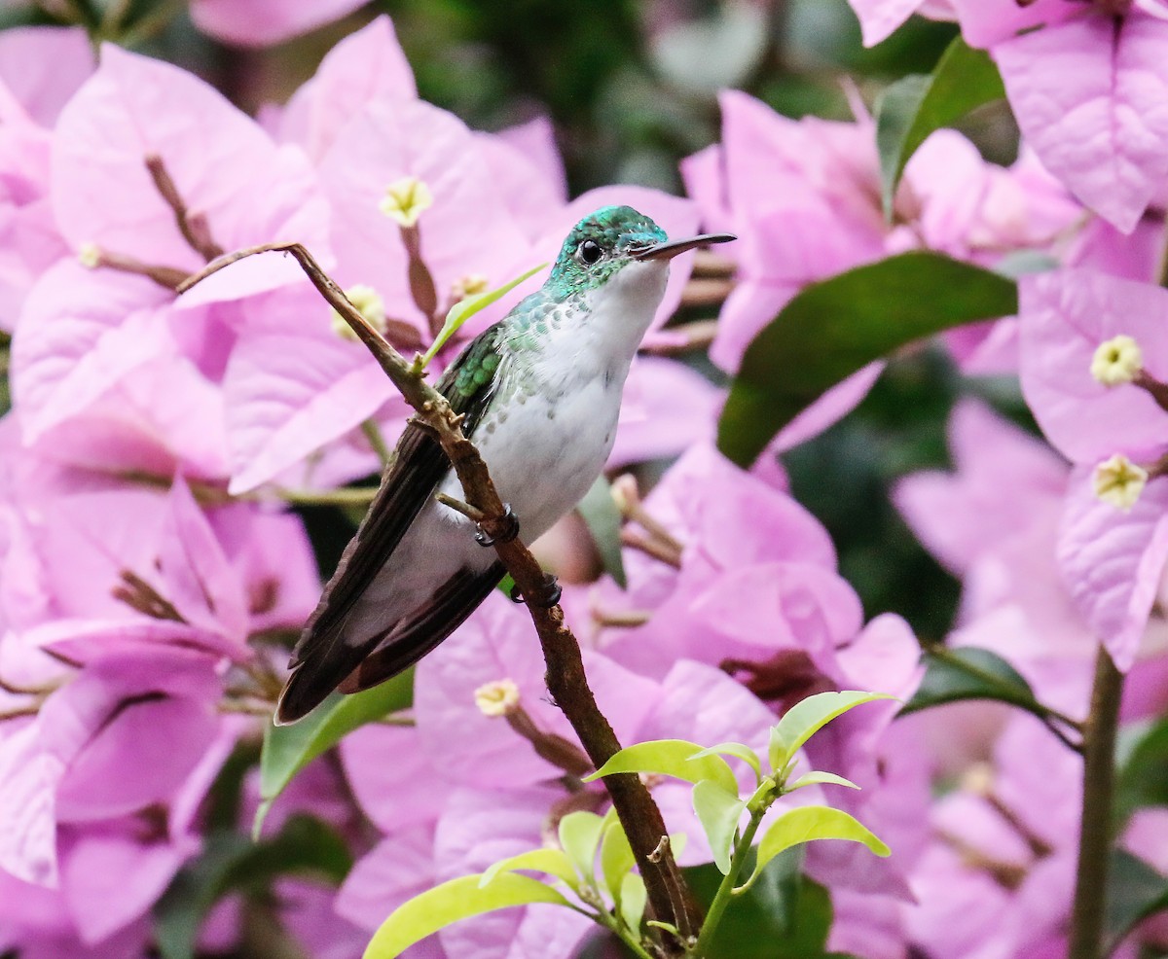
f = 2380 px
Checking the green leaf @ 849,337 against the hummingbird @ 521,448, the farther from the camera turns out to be the green leaf.
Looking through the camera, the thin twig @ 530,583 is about 27.7 cm away.
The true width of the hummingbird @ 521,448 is 2.4 cm.
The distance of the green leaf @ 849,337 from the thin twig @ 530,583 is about 12.9 cm.
